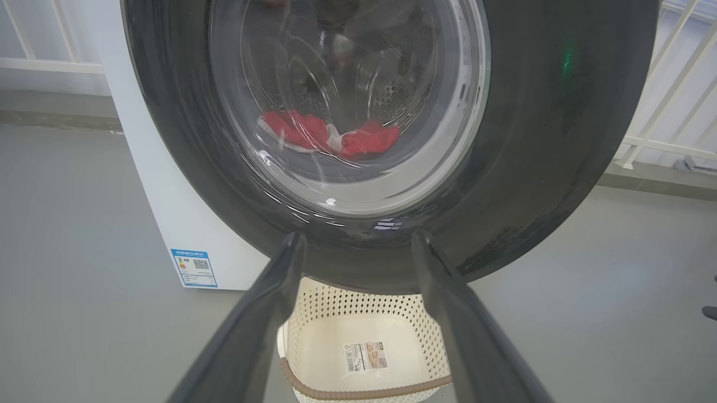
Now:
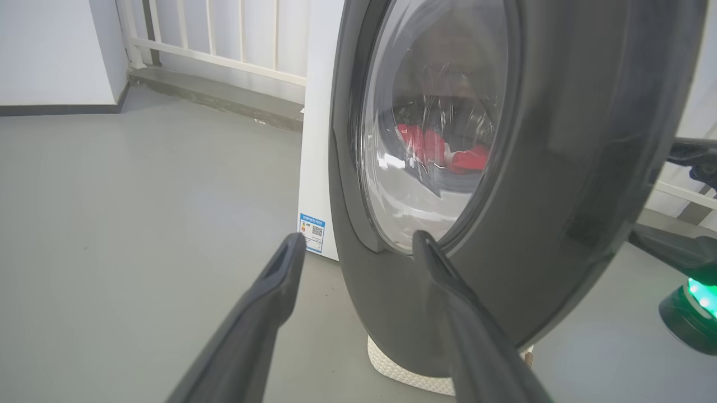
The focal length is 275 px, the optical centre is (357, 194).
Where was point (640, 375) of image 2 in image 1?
[561, 317]
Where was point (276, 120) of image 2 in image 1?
hidden
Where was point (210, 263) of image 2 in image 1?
[63, 343]
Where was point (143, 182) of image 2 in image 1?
out of view
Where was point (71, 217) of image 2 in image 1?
out of view
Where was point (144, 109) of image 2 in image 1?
out of view
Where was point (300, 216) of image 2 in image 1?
[172, 252]
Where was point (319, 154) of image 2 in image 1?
[165, 172]
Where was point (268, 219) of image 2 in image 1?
[141, 259]
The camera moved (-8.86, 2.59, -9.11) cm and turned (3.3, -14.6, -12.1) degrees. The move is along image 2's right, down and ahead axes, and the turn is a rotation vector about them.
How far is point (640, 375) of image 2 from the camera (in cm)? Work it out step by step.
Match in image 1: (561, 317)
Lens distortion: too large to triangulate
Estimated depth ≈ 56.9 cm
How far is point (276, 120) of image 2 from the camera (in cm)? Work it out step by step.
Match in image 1: hidden, so can't triangulate
Estimated depth ≈ 123.3 cm
